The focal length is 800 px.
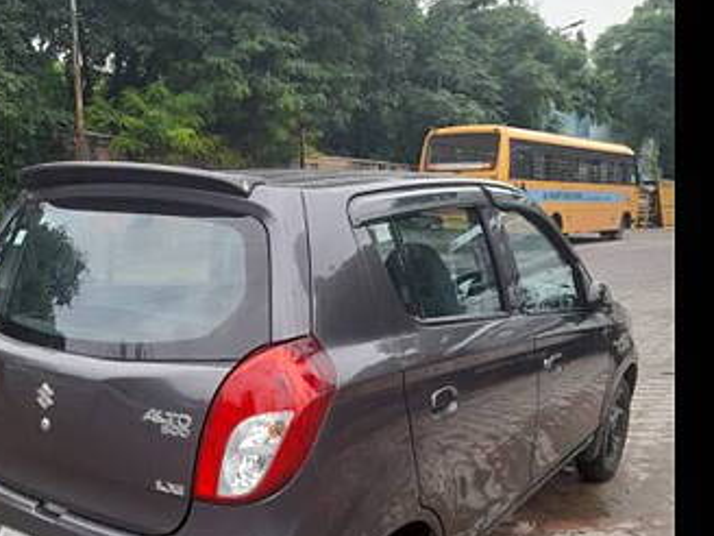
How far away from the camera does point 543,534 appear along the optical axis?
3517 mm

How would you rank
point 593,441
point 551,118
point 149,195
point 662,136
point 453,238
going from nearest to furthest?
point 149,195
point 453,238
point 593,441
point 551,118
point 662,136

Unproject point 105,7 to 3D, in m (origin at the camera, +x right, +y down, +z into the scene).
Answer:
(-5.11, -5.26, 16.37)

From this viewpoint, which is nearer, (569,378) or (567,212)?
(569,378)

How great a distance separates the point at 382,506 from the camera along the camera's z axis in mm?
2012

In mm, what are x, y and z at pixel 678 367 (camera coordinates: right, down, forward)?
(664, 209, 1724)

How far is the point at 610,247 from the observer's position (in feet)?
72.8

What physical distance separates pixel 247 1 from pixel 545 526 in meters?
15.6

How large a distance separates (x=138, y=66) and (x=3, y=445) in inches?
662

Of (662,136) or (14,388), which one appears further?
(662,136)

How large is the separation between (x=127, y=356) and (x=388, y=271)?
74 cm

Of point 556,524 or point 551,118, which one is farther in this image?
point 551,118

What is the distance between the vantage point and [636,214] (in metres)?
28.7

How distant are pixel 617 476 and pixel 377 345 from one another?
279 cm

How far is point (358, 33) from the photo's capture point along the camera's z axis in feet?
64.4

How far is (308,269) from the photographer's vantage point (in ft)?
6.39

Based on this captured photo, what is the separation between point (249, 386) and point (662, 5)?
42306 millimetres

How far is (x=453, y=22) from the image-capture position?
2658cm

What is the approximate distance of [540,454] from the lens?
3.05m

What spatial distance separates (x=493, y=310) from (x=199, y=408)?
1.25 m

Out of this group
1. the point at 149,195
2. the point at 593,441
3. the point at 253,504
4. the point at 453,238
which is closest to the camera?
the point at 253,504

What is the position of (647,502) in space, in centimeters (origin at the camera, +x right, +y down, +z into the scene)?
(142, 115, 399)

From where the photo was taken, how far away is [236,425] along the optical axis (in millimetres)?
1752
